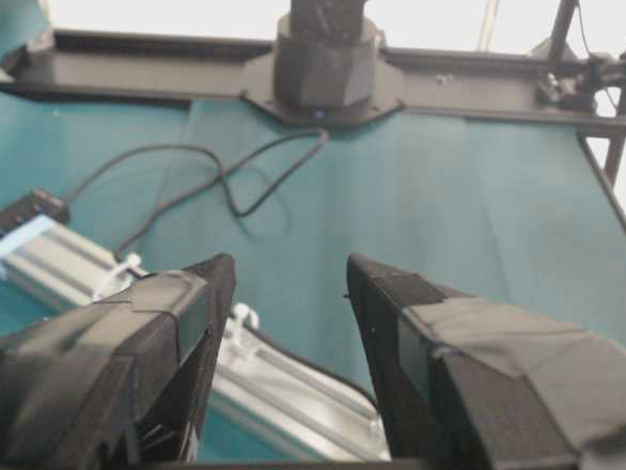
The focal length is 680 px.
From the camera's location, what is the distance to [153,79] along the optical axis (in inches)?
33.17

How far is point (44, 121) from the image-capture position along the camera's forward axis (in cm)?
77.8

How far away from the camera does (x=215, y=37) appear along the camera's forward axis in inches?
35.83

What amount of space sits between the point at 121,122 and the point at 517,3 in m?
0.791

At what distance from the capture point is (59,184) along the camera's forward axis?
678mm

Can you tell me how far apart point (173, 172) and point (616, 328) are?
17.30 inches

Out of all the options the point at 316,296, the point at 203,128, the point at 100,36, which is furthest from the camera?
the point at 100,36

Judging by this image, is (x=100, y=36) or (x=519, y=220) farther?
(x=100, y=36)

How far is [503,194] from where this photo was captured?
71.1 centimetres

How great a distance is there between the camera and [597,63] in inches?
33.99

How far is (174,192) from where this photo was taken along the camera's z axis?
0.672 metres

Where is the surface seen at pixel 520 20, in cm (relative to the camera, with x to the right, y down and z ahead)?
(37.9, -39.1, 124.9)

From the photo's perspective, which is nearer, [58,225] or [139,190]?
[58,225]

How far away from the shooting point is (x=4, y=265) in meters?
0.556

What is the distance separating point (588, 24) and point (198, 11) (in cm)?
61.2

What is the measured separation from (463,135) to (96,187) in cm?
41.4

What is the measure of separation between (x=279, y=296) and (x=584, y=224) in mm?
323

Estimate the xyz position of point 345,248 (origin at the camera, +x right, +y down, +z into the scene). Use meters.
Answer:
(0.030, 0.012, 0.626)

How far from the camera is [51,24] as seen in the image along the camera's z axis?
3.074ft

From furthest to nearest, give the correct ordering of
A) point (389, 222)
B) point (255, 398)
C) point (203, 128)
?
point (203, 128) > point (389, 222) > point (255, 398)

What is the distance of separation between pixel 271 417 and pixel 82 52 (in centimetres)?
63.4

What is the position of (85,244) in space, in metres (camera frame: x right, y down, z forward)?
(-0.189, 0.007, 0.569)

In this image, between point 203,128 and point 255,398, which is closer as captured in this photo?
point 255,398
